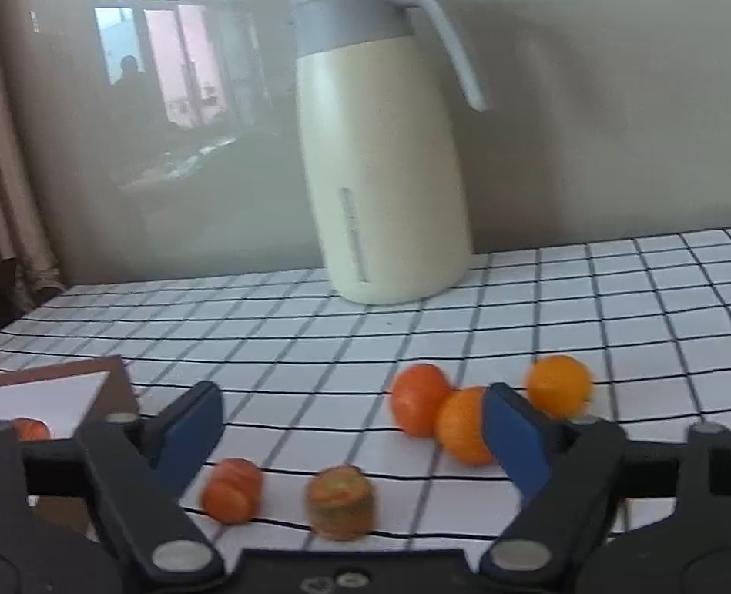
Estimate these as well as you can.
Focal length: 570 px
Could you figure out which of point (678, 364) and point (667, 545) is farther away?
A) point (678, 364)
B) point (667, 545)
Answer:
A) point (678, 364)
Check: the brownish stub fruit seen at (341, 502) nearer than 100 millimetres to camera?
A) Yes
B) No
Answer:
B) No
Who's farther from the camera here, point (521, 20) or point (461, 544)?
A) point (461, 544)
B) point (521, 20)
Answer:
B) point (521, 20)
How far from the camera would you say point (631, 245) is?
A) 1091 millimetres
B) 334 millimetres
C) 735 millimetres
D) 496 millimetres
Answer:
D) 496 millimetres
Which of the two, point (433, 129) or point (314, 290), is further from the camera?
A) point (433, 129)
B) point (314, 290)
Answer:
B) point (314, 290)
